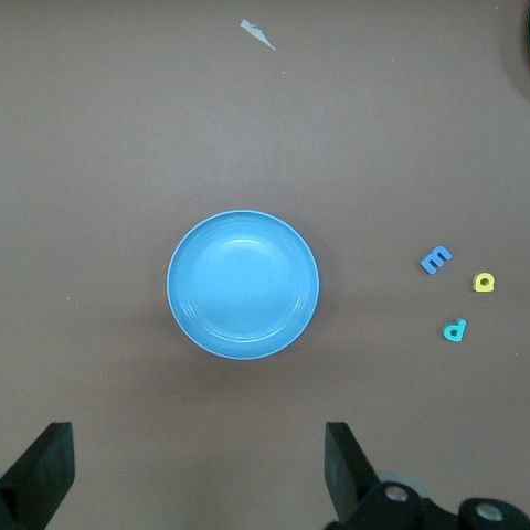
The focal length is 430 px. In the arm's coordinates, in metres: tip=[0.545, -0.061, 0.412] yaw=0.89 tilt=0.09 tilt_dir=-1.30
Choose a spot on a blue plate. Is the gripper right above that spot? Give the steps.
Blue plate: pixel (242, 273)
Spot straight below the gripper: (236, 266)
Gap right in the picture ≈ 0.008 m
Gap up in the picture ≈ -0.009 m
Picture right, in the arm's axes = (cos(yaw), sin(yaw)) = (cos(0.89), sin(0.89)) = (0.629, 0.777)
Picture up, in the arm's axes = (-sin(yaw), cos(yaw)) = (-0.777, 0.629)
Move = gap right × picture right + gap up × picture up = 0.008 × (0.629, 0.777) + (-0.009) × (-0.777, 0.629) = (0.012, 0.001) m
New position = tip + move = (0.545, -0.061) + (0.012, 0.001) = (0.557, -0.060) m
Length of the move = √(0.012² + 0.001²) = 0.012 m
Lined up (within 0.02 m)? 0.012 < 0.02, so yes
